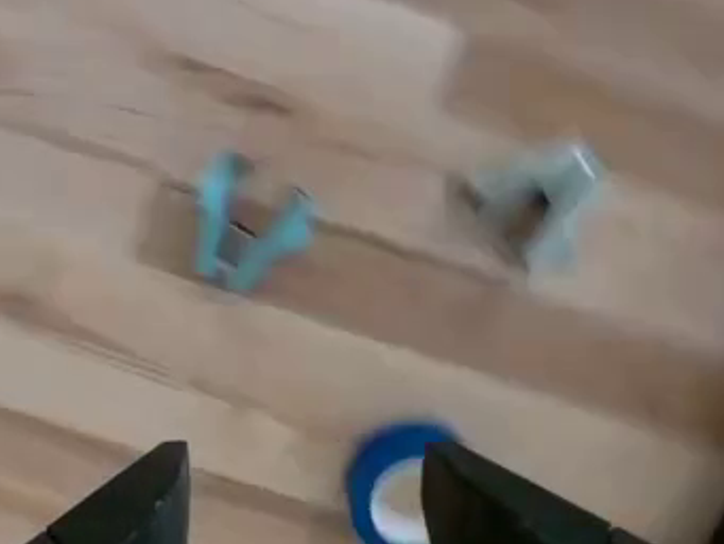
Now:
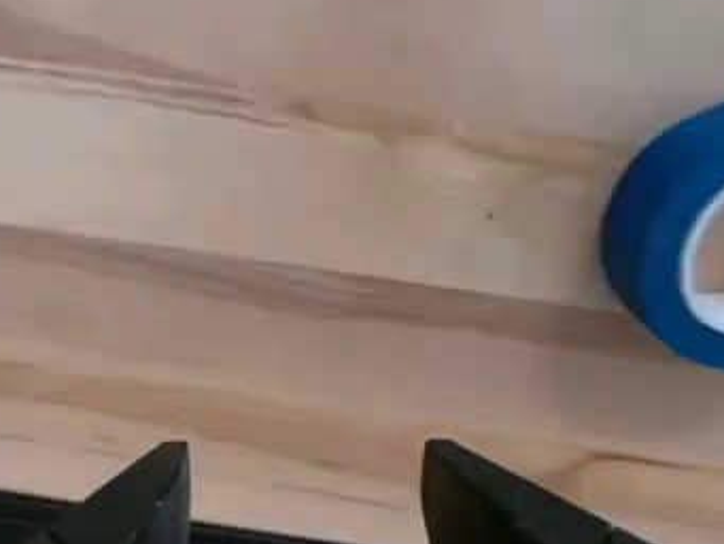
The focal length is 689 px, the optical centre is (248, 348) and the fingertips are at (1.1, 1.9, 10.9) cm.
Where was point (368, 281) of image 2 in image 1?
[220, 477]
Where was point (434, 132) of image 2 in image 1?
[262, 407]
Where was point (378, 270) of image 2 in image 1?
[226, 473]
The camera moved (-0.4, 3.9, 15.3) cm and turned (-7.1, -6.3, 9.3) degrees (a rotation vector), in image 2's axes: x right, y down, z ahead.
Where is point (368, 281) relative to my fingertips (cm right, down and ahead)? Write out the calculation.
Match in image 1: (220, 477)
Lens distortion: small
Corrected for the turn = (220, 477) rotated by (7.1, 6.3, -9.3) degrees = (310, 387)
Shift in y = 387 - 281 = 106 px
Pixels from centre = 387 - 348 = 39 px
Depth = (focal length * move down - pixels from centre * move ahead) / shift = (689 * 3.9 - 39 * 15.3) / 106 = (2687.1 - 596.7) / 106 = 2090.4 / 106 = 19.7 cm
Right of the camera = (x - centre x) * depth / focal length = (368 - 248) * 19.7 / 689 = 3.4 cm
Down from the camera = (y - centre y) * depth / focal length = (281 - 348) * 19.7 / 689 = -1.9 cm
Offset = (right, down, depth) - fingertips = (3.4, -1.9, 19.7) - (1.1, 1.9, 10.9) = (2.3, -3.8, 8.8) cm
Between the fingers? no
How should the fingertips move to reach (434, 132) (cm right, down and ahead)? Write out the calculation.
Match in image 1: (262, 407)
Lens distortion: small
Corrected for the turn = (262, 407) rotated by (7.1, 6.3, -9.3) degrees = (340, 313)
Shift in y = 313 - 132 = 181 px
Pixels from centre = 313 - 348 = -35 px
Depth = (focal length * move down - pixels from centre * move ahead) / shift = (689 * 3.9 - (-35) * 15.3) / 181 = (2687.1 - (-535.5)) / 181 = 3222.6 / 181 = 17.8 cm
Right of the camera = (x - centre x) * depth / focal length = (434 - 248) * 17.8 / 689 = 4.8 cm
Down from the camera = (y - centre y) * depth / focal length = (132 - 348) * 17.8 / 689 = -5.6 cm
Offset = (right, down, depth) - fingertips = (4.8, -5.6, 17.8) - (1.1, 1.9, 10.9) = (3.7, -7.5, 6.9) cm
Between the fingers? no
